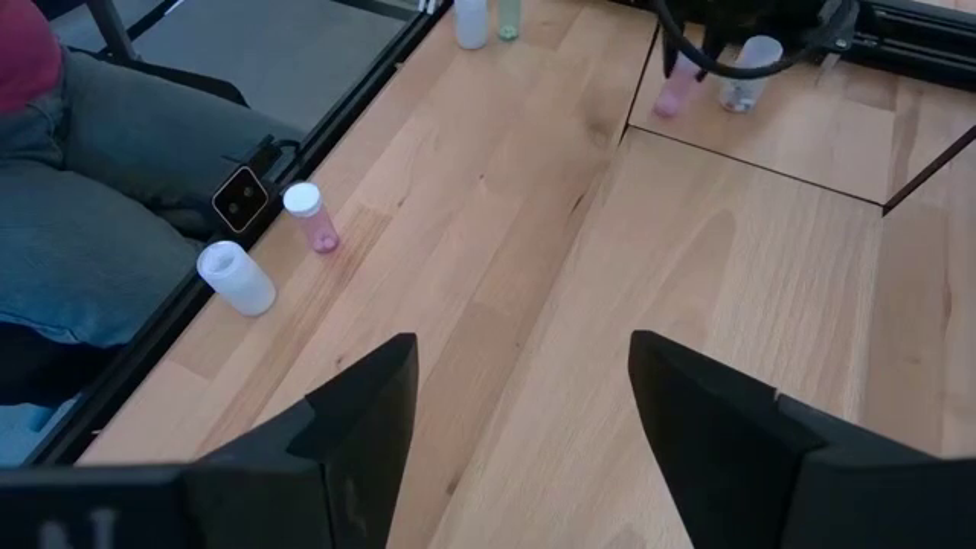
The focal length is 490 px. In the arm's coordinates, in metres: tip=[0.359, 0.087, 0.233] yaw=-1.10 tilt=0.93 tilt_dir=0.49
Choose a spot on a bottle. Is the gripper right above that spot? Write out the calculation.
Bottle: pixel (229, 269)
Where the gripper would land: (517, 491)
Error right in the image ≈ -0.192 m
Error up in the image ≈ 0.136 m
Image right, in the arm's axes = (cos(yaw), sin(yaw)) = (cos(-1.10), sin(-1.10)) = (0.454, -0.891)
Image up, in the arm's axes = (-sin(yaw), cos(yaw)) = (0.891, 0.454)
Move = error right × image right + error up × image up = -0.192 × (0.454, -0.891) + 0.136 × (0.891, 0.454) = (0.034, 0.233) m
Goal = tip + move = (0.359, 0.087) + (0.034, 0.233) = (0.393, 0.320) m
Length of the move = √(0.034² + 0.233²) = 0.235 m
Lined up (within 0.02 m)? 0.235 ≥ 0.02, so no
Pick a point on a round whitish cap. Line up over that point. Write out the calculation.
Round whitish cap: pixel (302, 197)
Where the gripper would land: (517, 491)
Error right in the image ≈ -0.152 m
Error up in the image ≈ 0.195 m
Image right, in the arm's axes = (cos(yaw), sin(yaw)) = (cos(-1.10), sin(-1.10)) = (0.454, -0.891)
Image up, in the arm's axes = (-sin(yaw), cos(yaw)) = (0.891, 0.454)
Move = error right × image right + error up × image up = -0.152 × (0.454, -0.891) + 0.195 × (0.891, 0.454) = (0.105, 0.224) m
Goal = tip + move = (0.359, 0.087) + (0.105, 0.224) = (0.464, 0.311) m
Length of the move = √(0.105² + 0.224²) = 0.247 m
Lined up before moving (within 0.02 m)? 0.247 ≥ 0.02, so no
